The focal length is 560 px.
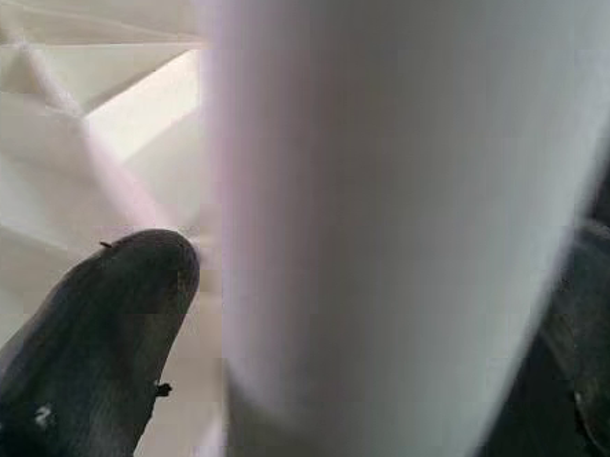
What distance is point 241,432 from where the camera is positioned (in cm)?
7.6

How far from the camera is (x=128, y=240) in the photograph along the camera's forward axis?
0.090 metres

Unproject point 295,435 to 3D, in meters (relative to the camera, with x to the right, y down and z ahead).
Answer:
(-0.001, 0.025, 0.070)

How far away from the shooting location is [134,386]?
0.073 metres

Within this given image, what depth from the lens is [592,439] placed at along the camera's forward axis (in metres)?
0.075

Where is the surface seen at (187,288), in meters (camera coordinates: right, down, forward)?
(-0.020, 0.010, 0.094)

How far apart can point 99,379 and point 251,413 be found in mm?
19

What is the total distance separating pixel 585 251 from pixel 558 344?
0.014m

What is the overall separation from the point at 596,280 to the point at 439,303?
0.029 m

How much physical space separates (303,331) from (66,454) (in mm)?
30

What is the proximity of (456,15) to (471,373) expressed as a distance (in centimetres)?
4.5

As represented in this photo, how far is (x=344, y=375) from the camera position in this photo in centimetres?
6.2

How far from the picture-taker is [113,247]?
0.283 ft

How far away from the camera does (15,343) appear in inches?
2.58

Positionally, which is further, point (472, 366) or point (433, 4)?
point (472, 366)

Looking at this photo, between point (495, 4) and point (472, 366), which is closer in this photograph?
point (495, 4)

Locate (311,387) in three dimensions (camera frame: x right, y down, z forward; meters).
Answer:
(0.001, 0.018, 0.065)

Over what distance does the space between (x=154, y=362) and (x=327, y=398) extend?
2.8 cm

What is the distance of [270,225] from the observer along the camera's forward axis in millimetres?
60

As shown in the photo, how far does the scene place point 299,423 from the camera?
0.068 m
